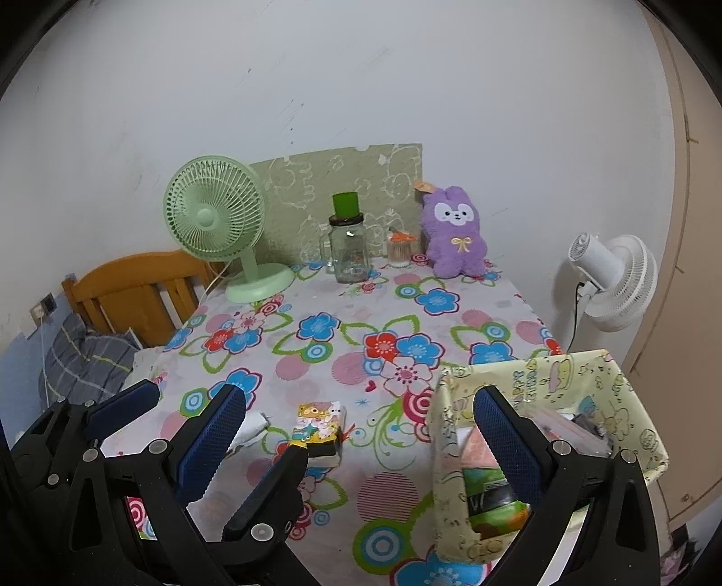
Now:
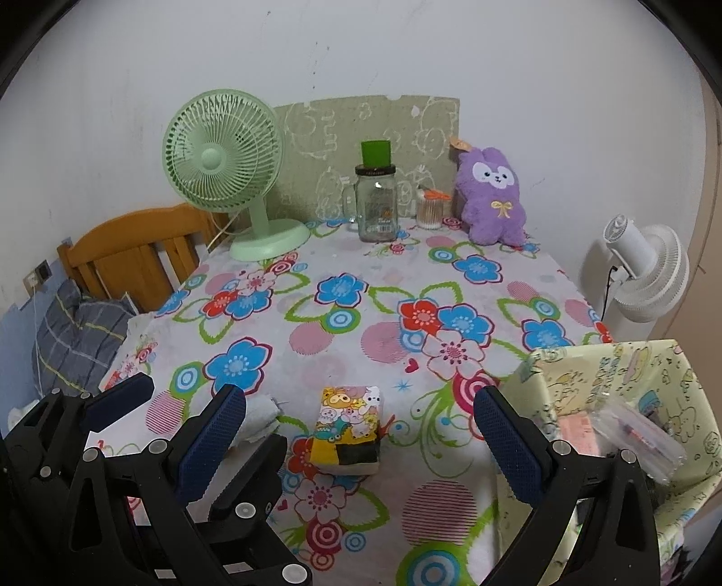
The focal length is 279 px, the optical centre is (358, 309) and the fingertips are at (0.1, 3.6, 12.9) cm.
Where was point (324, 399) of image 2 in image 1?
[299, 411]
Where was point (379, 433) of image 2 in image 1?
[340, 436]
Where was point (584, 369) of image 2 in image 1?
[497, 382]
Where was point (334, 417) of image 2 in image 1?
[306, 424]
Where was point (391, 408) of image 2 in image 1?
[352, 419]
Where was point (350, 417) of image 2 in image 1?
[317, 424]
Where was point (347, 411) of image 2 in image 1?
[316, 419]
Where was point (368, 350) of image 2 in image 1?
[337, 375]
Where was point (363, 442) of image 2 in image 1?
[326, 442]
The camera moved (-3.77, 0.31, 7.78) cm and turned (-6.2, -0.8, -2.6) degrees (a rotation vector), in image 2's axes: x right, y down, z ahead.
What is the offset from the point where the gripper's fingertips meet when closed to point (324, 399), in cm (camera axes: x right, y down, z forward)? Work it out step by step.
Match in image 1: (299, 411)
Lens distortion: too large to triangulate
Depth ≈ 22.8 cm
Right of the camera ≈ -2.9 cm
Down from the camera ≈ 7.7 cm
From the fingertips = (right, down, depth) - fingertips = (-2.9, 7.7, 22.8) - (0.1, 3.6, 12.9) = (-3.0, 4.1, 9.9) cm
Between the fingers? no
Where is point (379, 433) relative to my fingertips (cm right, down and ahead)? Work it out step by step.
Match in image 1: (340, 436)
Lens distortion: too large to triangulate
Depth ≈ 20.3 cm
Right of the camera ≈ 1.6 cm
Down from the camera ≈ 9.7 cm
From the fingertips = (right, down, depth) - fingertips = (1.6, 9.7, 20.3) - (0.1, 3.6, 12.9) = (1.5, 6.1, 7.4) cm
Between the fingers? no
